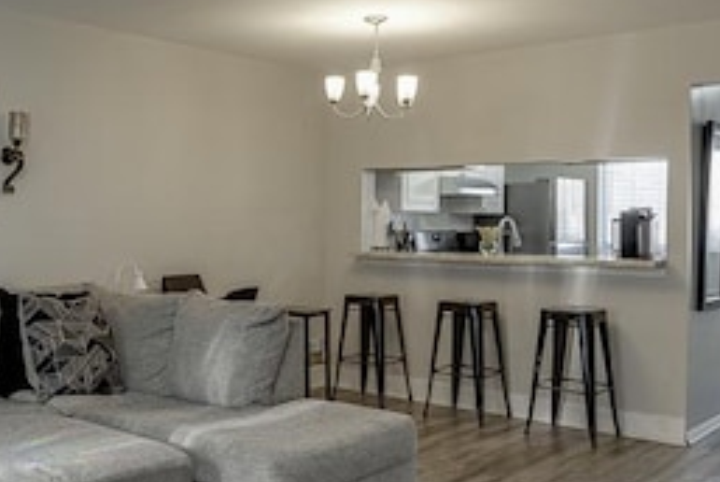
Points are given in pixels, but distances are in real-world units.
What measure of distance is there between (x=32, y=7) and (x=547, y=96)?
3261 millimetres

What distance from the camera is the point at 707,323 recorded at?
5.96 meters

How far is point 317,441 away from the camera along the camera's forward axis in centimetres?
330

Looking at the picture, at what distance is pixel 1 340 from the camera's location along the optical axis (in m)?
3.77

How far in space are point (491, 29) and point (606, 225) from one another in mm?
1671

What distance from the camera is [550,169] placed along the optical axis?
250 inches

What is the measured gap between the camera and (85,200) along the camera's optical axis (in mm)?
4822

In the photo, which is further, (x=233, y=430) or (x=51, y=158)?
(x=51, y=158)

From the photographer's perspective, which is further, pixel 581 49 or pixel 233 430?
pixel 581 49

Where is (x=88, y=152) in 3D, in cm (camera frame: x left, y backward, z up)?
(156, -484, 51)

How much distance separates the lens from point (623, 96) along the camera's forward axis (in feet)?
18.7

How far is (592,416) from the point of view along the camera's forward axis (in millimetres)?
5531

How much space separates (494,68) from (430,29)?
94 cm

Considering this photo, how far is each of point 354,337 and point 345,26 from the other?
8.61ft

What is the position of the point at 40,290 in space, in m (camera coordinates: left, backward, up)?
(1.67, -4.38, -0.26)

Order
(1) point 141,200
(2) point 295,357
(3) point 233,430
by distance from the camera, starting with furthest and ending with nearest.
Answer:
1. (1) point 141,200
2. (2) point 295,357
3. (3) point 233,430

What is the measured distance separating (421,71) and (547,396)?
2332 mm

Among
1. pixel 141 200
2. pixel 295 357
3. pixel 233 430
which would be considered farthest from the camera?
pixel 141 200

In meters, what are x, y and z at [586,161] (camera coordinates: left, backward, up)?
(-1.33, -5.85, 0.50)

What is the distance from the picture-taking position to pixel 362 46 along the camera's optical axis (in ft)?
18.8

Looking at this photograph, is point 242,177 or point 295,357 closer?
point 295,357

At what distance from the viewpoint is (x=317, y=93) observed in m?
6.67

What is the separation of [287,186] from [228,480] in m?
3.56
